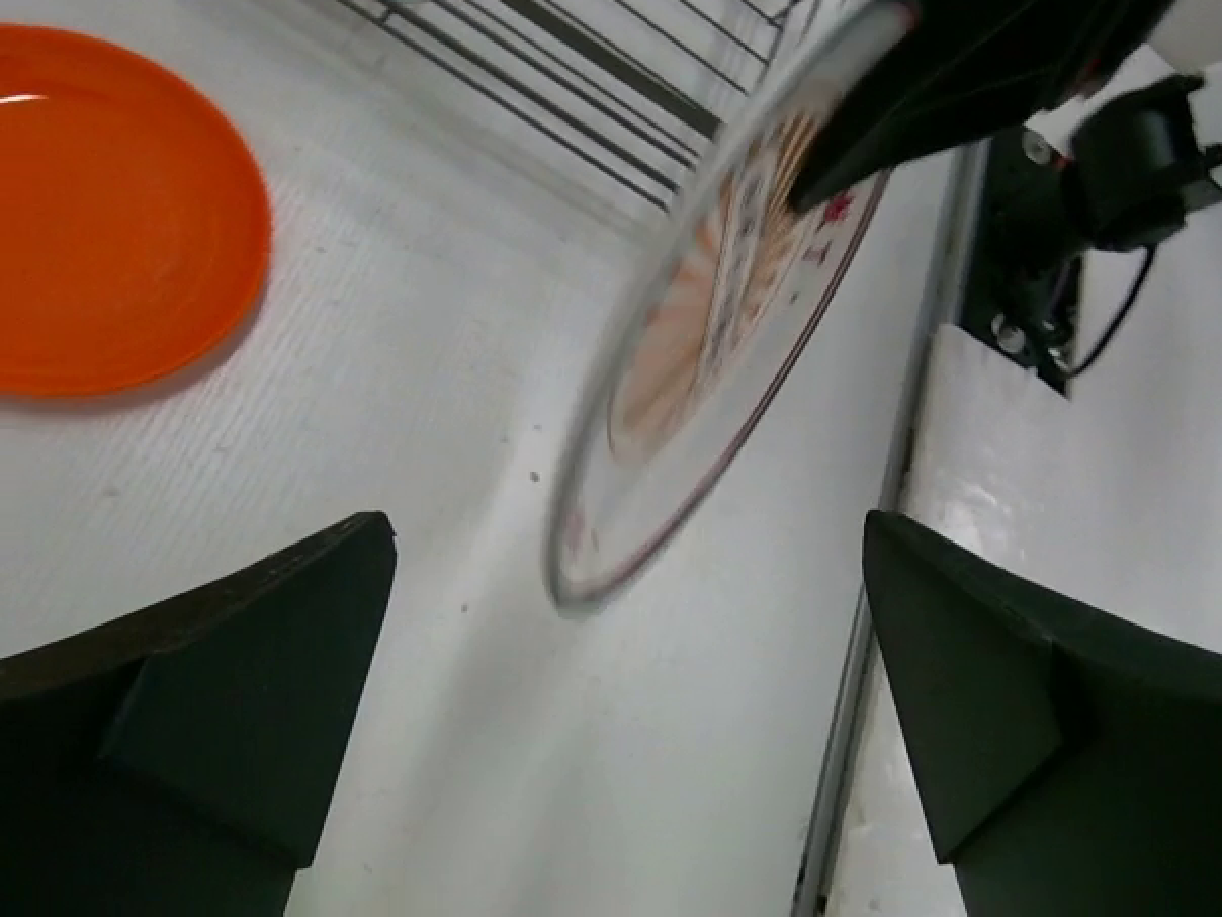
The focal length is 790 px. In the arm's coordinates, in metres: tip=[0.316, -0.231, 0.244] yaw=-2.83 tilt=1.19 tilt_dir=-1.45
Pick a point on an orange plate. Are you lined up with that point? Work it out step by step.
Orange plate: pixel (132, 189)
Spot straight below the gripper: (421, 598)
Error right in the image ≈ -0.131 m
Error up in the image ≈ 0.162 m
Image right, in the arm's axes = (cos(yaw), sin(yaw)) = (cos(-2.83), sin(-2.83)) = (-0.952, -0.307)
Image up, in the arm's axes = (-sin(yaw), cos(yaw)) = (0.307, -0.952)
Move = error right × image right + error up × image up = -0.131 × (-0.952, -0.307) + 0.162 × (0.307, -0.952) = (0.174, -0.114) m
New position = tip + move = (0.316, -0.231) + (0.174, -0.114) = (0.490, -0.345) m
Length of the move = √(0.174² + (-0.114)²) = 0.208 m
Lined up (within 0.02 m)? 0.208 ≥ 0.02, so no
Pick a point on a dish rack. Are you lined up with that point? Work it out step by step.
Dish rack: pixel (622, 51)
Spot straight below the gripper: (421, 598)
Error right in the image ≈ 0.089 m
Error up in the image ≈ 0.312 m
Image right, in the arm's axes = (cos(yaw), sin(yaw)) = (cos(-2.83), sin(-2.83)) = (-0.952, -0.307)
Image up, in the arm's axes = (-sin(yaw), cos(yaw)) = (0.307, -0.952)
Move = error right × image right + error up × image up = 0.089 × (-0.952, -0.307) + 0.312 × (0.307, -0.952) = (0.011, -0.324) m
New position = tip + move = (0.316, -0.231) + (0.011, -0.324) = (0.327, -0.555) m
Length of the move = √(0.011² + (-0.324)²) = 0.324 m
Lined up (within 0.02 m)? 0.324 ≥ 0.02, so no
